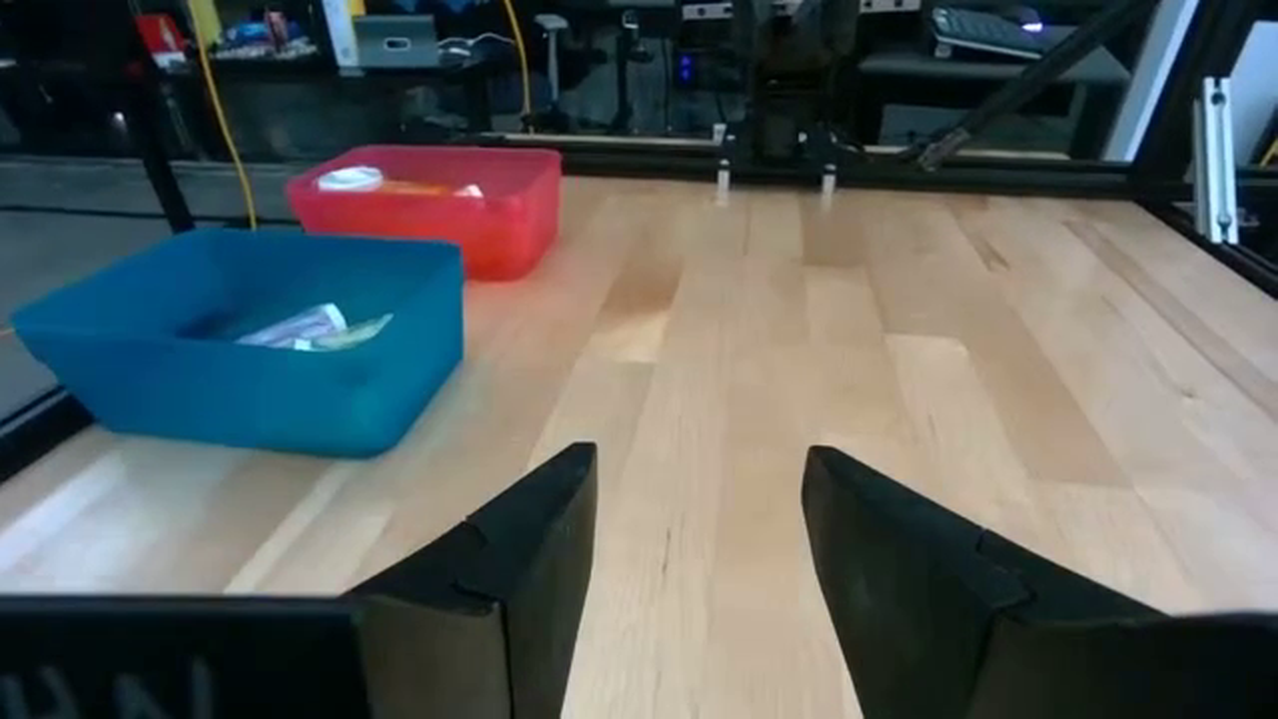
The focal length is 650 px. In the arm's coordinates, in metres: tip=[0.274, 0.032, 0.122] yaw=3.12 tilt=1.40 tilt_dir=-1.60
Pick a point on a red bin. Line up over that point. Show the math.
Red bin: pixel (410, 206)
Going straight down, the gripper lands: below the picture
Error right in the picture ≈ -0.179 m
Error up in the picture ≈ 0.371 m
Picture right, in the arm's axes = (cos(yaw), sin(yaw)) = (cos(3.12), sin(3.12)) = (-1.000, 0.022)
Picture up, in the arm's axes = (-sin(yaw), cos(yaw)) = (-0.022, -1.000)
Move = error right × picture right + error up × picture up = -0.179 × (-1.000, 0.022) + 0.371 × (-0.022, -1.000) = (0.171, -0.375) m
Target = tip + move = (0.274, 0.032) + (0.171, -0.375) = (0.445, -0.343) m
Length of the move = √(0.171² + (-0.375)²) = 0.412 m
Lined up already (within 0.02 m)? 0.412 ≥ 0.02, so no
